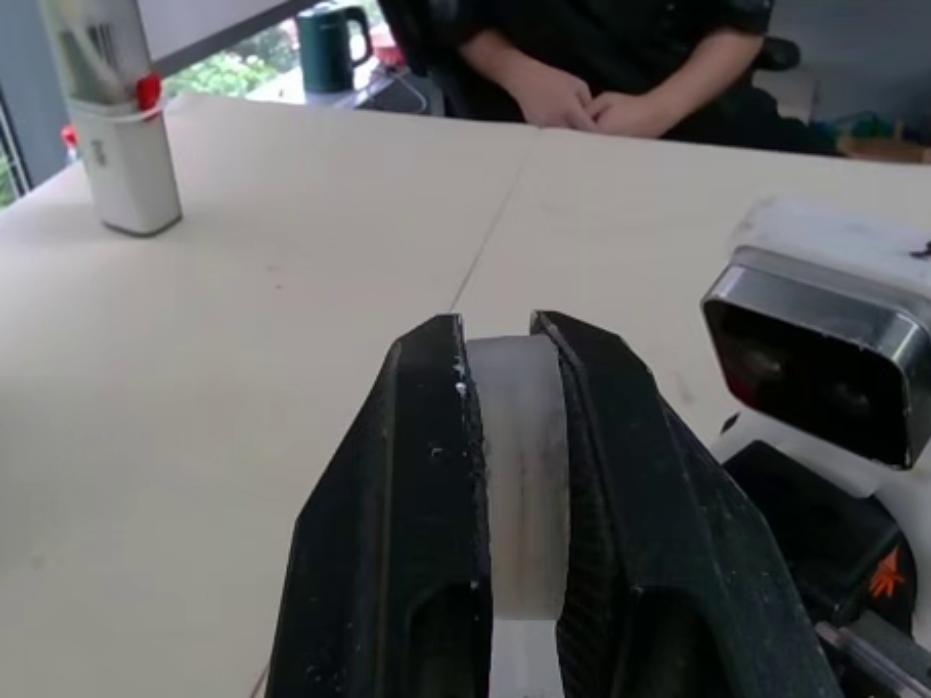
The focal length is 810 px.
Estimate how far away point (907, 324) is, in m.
0.147
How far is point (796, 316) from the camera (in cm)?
15.5
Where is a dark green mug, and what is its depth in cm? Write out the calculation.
Location: (328, 62)
Edges: (331, 12), (341, 91)
Span in pixels = sqrt((341 - 331)^2 + (91 - 12)^2) = 80 px
Physical span: about 13.8 cm
Distance from the camera = focal length * physical span / span in pixels = 810 * 13.8 / 80 = 139.7 cm
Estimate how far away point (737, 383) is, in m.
0.179
